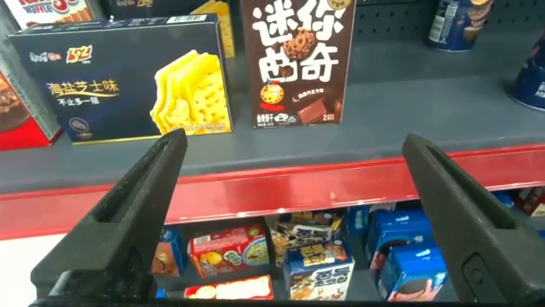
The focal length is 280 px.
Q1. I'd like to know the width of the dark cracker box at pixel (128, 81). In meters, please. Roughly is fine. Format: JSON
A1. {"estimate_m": 0.11}

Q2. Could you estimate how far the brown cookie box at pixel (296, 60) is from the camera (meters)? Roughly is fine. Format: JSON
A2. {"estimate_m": 0.24}

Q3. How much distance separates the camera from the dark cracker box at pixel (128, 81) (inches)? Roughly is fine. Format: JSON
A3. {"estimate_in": 9}

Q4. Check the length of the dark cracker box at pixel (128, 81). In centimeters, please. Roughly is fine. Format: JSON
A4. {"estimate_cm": 16}

